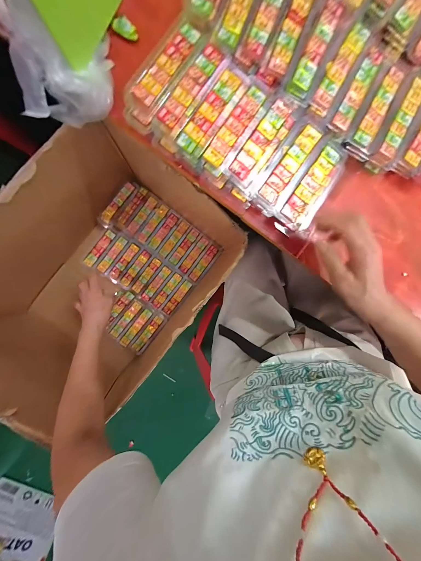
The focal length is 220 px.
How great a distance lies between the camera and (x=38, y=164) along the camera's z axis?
0.37 metres

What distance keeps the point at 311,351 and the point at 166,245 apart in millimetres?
474

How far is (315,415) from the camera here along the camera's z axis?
8.95 inches

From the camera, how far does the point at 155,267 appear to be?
2.148 feet

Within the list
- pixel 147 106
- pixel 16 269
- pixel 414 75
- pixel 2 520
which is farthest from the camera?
pixel 2 520

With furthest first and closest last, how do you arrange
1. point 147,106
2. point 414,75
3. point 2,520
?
point 2,520, point 414,75, point 147,106

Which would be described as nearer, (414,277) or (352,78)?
(352,78)

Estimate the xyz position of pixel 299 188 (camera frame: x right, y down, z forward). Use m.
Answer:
(0.129, -0.133, 0.313)

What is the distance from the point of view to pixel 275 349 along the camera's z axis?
15.50 inches

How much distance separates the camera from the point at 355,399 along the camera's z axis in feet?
0.73

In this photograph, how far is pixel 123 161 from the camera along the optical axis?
0.55 meters

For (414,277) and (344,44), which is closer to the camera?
(344,44)

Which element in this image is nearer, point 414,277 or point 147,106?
point 147,106

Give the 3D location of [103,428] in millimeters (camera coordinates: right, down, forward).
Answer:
(-177, 243, 357)

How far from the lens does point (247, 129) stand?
30.5 centimetres

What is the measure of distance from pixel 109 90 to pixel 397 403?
50.7 cm

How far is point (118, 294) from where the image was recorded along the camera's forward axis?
66.3cm

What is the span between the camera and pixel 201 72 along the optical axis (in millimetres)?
290

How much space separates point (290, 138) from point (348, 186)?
130 millimetres

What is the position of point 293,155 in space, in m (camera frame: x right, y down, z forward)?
(0.120, -0.179, 0.311)

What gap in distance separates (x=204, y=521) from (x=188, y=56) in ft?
1.64

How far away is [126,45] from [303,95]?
26.2 cm

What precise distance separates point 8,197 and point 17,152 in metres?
0.57
